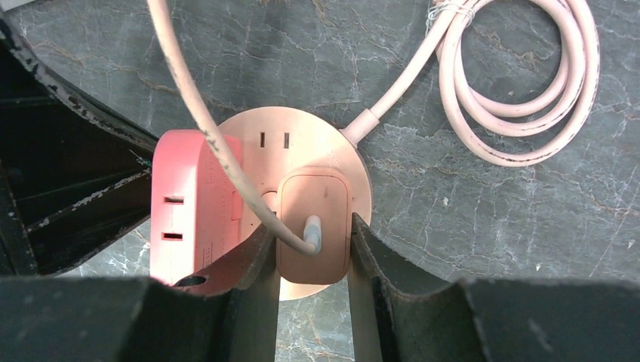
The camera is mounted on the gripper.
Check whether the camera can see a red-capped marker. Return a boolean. False
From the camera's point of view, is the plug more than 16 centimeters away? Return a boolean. False
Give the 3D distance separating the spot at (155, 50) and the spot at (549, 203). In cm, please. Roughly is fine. 26 centimeters.
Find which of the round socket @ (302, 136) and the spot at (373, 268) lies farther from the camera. The round socket @ (302, 136).
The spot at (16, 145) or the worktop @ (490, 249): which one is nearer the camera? The spot at (16, 145).
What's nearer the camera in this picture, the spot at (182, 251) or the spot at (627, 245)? The spot at (182, 251).
